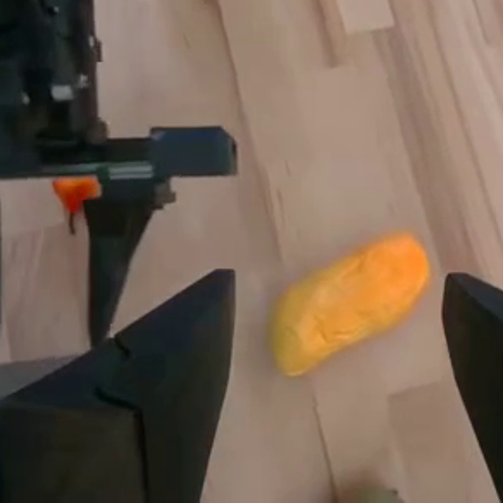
(1) How wide do my fingers need to spread to hold the yellow oblong fruit?
a. 0.049 metres
b. 0.110 metres
c. 0.073 metres
Solution: a
(2) Compute the real length of the yellow oblong fruit.
a. 0.069 metres
b. 0.113 metres
Solution: b
(3) How far into the scene is the yellow oblong fruit, counting from the camera?
a. 0.344 metres
b. 0.571 metres
Solution: a
